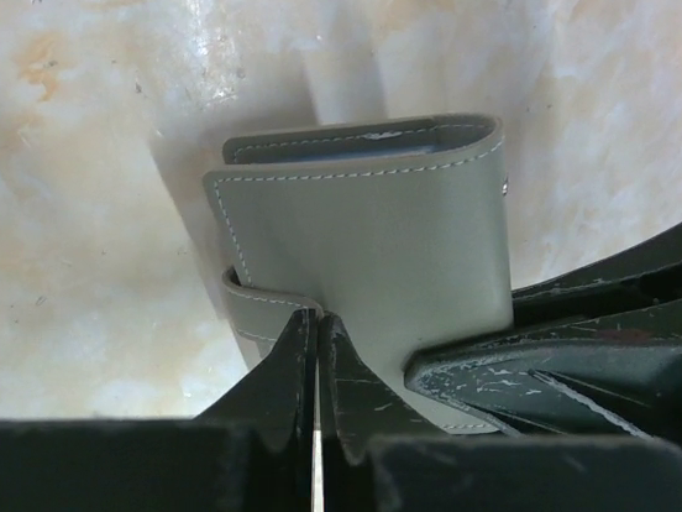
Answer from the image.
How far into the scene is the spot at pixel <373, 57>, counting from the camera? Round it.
17 centimetres or so.
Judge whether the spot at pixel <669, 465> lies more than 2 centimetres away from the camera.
yes
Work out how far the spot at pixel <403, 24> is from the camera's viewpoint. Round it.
Around 18 centimetres.
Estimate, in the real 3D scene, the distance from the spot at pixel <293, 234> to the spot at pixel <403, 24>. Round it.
~9 centimetres
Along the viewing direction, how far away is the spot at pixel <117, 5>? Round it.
About 13 centimetres.
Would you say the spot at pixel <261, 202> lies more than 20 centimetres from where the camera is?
no
